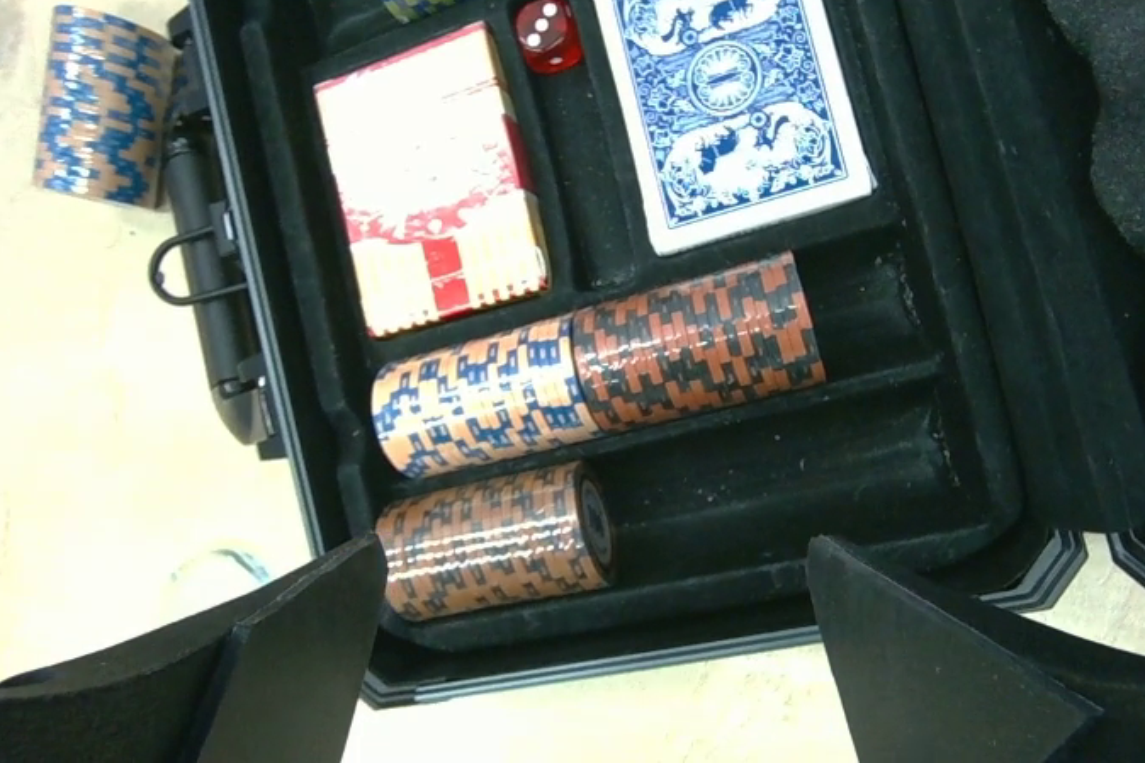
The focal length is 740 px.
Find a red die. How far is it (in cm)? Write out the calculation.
Location: (547, 31)
Opposite edges: (521, 44), (574, 26)
Apparent size = √((574 − 521)² + (44 − 26)²) = 56 px
Actual size ≈ 1.8 cm
Depth = focal length × actual size / apparent size = 740 × 1.8 / 56 = 23.8 cm
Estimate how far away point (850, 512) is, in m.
0.23
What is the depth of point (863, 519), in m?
0.22
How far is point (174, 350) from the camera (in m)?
0.30
